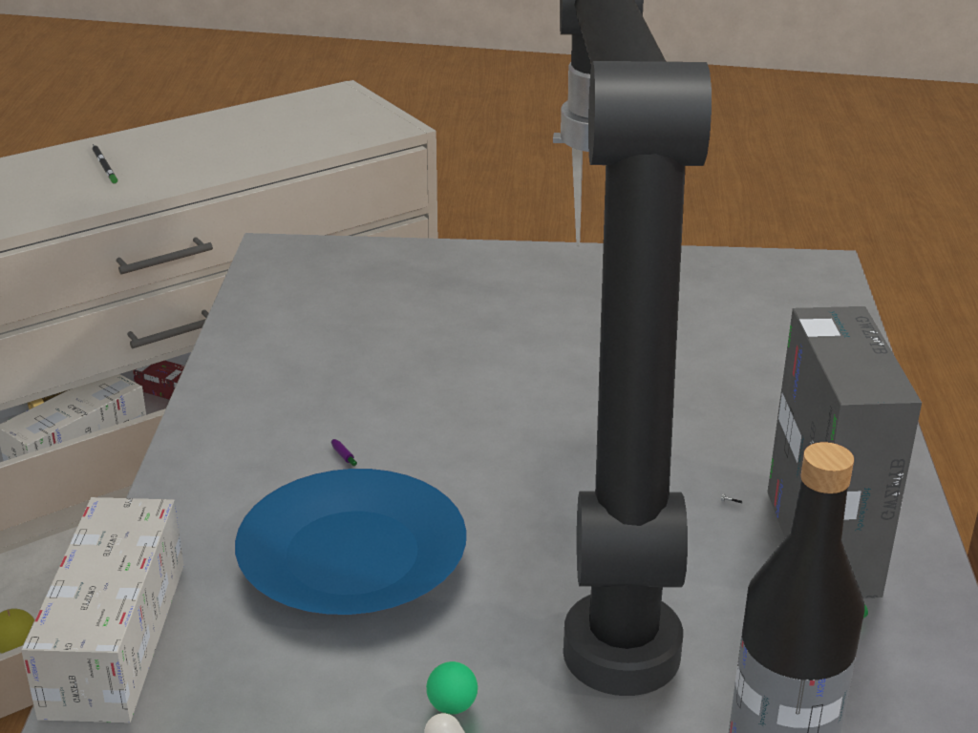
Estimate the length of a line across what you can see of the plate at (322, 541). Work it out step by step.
Actual size ≈ 20.2 cm
Edge pixels: (235, 541), (465, 541)
Size in pixels = 465 − 235 = 230 px
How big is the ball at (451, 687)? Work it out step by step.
Actual size ≈ 3.9 cm
Edge pixels: (451, 661), (451, 714)
Size in pixels = 714 − 661 = 53 px
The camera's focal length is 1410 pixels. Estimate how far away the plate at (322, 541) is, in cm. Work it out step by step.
Distance from the camera = focal length × actual size ÷ size in pixels = 1410 × 20.2 ÷ 230 = 123.8 cm
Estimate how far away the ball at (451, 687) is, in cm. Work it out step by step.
Distance from the camera = focal length × actual size ÷ size in pixels = 1410 × 3.9 ÷ 53 = 103.8 cm
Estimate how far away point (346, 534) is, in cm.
127.1
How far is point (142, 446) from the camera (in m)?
1.92
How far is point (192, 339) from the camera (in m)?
2.03
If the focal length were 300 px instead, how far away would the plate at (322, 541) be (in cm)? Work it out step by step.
Distance from the camera = focal length × actual size ÷ size in pixels = 300 × 20.2 ÷ 230 = 26.3 cm
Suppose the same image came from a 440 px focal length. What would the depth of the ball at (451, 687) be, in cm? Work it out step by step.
Distance from the camera = focal length × actual size ÷ size in pixels = 440 × 3.9 ÷ 53 = 32.4 cm
